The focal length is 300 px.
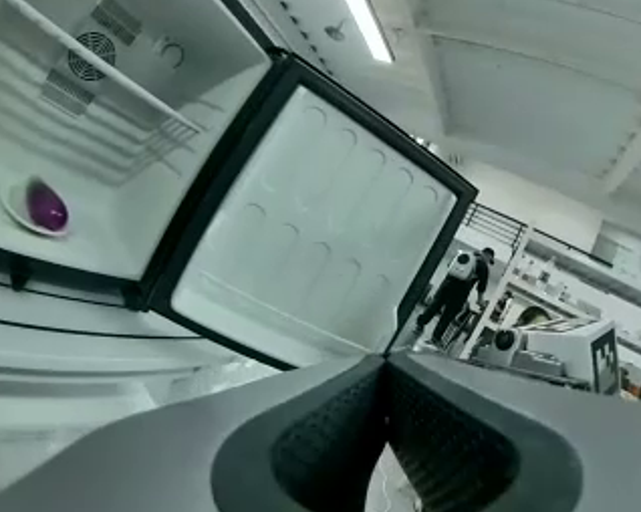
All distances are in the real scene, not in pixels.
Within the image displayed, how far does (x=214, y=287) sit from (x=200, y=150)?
8.41 inches

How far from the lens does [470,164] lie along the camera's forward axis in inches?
133.11

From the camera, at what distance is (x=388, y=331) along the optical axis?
0.537 m

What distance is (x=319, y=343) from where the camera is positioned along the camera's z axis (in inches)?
20.26

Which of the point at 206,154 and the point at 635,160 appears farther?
the point at 635,160

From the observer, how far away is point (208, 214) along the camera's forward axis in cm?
44.7

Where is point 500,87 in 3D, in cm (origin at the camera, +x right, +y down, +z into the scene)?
(159.3, -150.1, 215.3)

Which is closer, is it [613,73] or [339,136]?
[339,136]

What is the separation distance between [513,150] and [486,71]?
1.244m

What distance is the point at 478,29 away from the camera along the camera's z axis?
169.8 cm

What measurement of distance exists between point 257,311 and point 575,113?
2873 millimetres

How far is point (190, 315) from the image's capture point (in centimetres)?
43.8

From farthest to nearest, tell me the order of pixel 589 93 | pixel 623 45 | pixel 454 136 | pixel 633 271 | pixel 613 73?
1. pixel 454 136
2. pixel 633 271
3. pixel 589 93
4. pixel 613 73
5. pixel 623 45

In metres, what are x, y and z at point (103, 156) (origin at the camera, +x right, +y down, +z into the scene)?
(-0.422, -0.174, 0.521)

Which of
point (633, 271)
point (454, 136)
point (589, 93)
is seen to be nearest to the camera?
point (589, 93)

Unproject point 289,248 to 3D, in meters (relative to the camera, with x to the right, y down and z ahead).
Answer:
(-0.049, -0.011, 0.484)

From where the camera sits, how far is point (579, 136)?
2.017m

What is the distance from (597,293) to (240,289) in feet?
9.978

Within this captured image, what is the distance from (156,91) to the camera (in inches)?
20.65

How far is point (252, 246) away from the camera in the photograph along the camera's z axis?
1.538 feet

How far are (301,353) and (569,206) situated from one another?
12.192ft

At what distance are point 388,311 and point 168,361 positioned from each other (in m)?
0.365

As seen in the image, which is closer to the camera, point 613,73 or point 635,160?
point 613,73
